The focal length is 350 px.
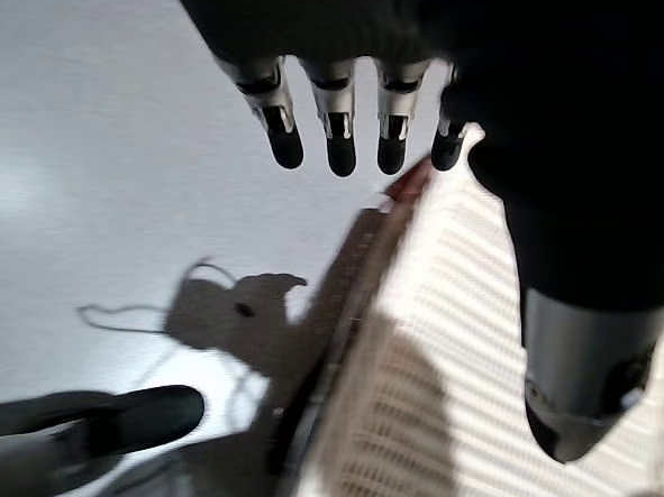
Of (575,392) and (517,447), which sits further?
(517,447)

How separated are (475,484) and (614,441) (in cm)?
14.8

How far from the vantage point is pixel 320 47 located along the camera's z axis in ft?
0.216

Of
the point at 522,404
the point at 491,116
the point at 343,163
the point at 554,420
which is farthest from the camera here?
the point at 522,404

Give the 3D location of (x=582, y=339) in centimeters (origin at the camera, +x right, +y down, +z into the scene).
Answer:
(4.4, 1.6, 5.9)

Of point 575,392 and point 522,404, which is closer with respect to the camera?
point 575,392

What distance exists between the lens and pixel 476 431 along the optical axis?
246 mm

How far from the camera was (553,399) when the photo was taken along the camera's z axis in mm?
70

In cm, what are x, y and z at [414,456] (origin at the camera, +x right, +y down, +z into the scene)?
(5.6, 14.1, 23.1)

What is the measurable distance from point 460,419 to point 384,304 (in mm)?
102

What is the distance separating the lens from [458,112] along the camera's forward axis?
0.056 metres

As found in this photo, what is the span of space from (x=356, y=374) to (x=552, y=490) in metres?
0.191

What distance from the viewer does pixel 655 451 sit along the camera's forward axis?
11.52 inches

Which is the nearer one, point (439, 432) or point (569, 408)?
point (569, 408)

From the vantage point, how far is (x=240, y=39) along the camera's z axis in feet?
0.225

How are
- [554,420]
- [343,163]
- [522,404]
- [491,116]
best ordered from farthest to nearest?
[522,404], [343,163], [554,420], [491,116]

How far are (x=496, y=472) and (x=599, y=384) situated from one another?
237 millimetres

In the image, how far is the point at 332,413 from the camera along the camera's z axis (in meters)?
0.196

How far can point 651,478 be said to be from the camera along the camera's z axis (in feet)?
0.933

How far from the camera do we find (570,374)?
64 millimetres

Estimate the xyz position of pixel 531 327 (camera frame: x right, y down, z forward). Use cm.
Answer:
(3.9, 1.5, 6.6)
